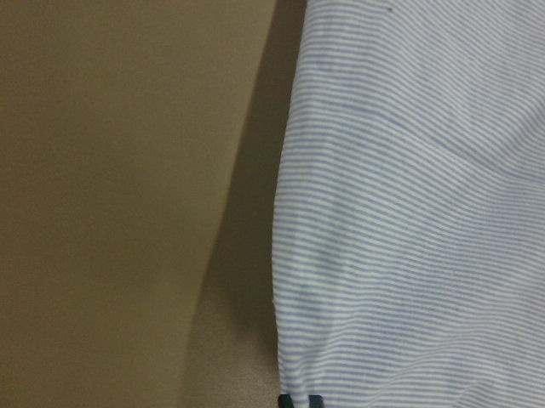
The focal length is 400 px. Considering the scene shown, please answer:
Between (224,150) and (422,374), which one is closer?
(224,150)

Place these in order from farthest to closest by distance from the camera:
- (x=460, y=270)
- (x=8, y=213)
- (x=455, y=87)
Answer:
(x=460, y=270), (x=455, y=87), (x=8, y=213)

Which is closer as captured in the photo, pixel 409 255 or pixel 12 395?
pixel 12 395

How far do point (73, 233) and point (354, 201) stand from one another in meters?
0.123

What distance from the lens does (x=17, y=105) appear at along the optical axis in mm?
156

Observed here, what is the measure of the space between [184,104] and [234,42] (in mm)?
36

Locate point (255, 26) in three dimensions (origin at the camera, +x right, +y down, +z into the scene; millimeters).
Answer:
(-8, -80, 176)

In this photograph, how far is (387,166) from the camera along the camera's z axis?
184mm

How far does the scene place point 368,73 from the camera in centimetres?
17.7

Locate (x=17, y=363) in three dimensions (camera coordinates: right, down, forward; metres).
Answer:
(-0.104, 0.064, 0.160)

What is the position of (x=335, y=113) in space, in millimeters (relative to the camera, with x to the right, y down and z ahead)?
(27, -41, 175)

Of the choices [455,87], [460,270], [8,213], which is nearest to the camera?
[8,213]

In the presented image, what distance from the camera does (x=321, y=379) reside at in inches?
6.95

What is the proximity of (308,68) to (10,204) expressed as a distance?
0.443 feet

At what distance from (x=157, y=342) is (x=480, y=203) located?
6.78 inches

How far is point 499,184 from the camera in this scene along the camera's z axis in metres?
0.206

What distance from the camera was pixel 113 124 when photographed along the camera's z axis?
16.5 cm

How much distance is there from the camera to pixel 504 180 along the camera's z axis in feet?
0.675

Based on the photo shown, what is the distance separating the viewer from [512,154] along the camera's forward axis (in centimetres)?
20.2

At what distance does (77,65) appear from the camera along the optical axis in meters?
0.161

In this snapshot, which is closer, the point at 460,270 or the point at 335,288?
the point at 335,288

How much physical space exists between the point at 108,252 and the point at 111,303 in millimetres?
21

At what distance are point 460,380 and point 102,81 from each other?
22.6 centimetres
